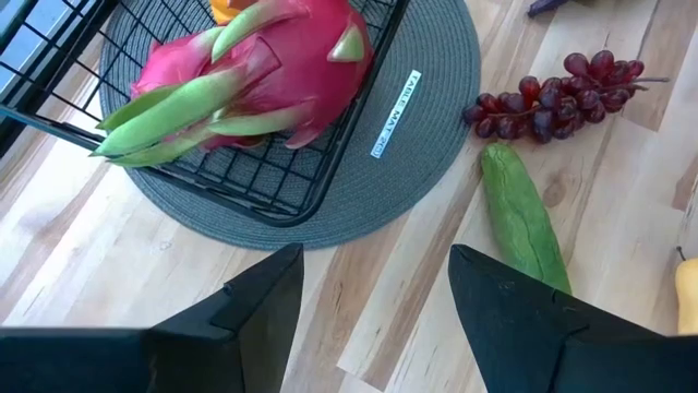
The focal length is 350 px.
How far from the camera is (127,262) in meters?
0.306

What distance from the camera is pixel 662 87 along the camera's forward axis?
338mm

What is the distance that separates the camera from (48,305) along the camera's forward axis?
298mm

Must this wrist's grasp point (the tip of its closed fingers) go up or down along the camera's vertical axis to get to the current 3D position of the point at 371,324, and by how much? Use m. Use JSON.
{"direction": "down", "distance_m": 0.085}

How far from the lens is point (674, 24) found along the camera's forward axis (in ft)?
1.155

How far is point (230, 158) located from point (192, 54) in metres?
0.102

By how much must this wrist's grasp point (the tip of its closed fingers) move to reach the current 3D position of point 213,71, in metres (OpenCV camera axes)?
(-0.085, -0.089, 0.081)

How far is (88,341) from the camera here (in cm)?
3.4

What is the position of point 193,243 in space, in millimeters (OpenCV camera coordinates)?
(-139, 39, 309)

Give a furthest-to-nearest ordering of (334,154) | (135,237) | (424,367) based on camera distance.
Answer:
(135,237) > (424,367) > (334,154)

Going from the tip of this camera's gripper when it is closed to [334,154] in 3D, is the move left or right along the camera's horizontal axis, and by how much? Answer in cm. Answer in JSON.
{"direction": "left", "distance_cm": 2.0}

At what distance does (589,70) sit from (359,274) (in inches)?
10.50

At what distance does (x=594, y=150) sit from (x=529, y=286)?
0.317 m

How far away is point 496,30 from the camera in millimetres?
352

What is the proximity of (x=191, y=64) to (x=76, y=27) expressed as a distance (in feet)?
0.667

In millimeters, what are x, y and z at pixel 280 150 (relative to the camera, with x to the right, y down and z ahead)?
(-65, -46, 326)

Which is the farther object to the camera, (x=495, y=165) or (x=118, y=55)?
(x=118, y=55)

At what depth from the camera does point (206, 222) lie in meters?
0.312

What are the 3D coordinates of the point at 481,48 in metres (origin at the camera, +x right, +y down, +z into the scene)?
(0.129, -0.150, 0.348)

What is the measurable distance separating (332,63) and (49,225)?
0.980 ft

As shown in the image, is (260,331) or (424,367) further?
(424,367)

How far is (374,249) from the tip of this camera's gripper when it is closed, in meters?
0.199

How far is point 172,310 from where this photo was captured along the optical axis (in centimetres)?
29.7

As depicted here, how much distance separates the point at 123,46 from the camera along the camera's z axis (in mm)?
347

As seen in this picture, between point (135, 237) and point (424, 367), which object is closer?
point (424, 367)

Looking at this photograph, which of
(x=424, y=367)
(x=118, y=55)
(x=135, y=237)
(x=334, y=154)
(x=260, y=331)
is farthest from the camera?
(x=118, y=55)

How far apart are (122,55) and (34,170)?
136 mm
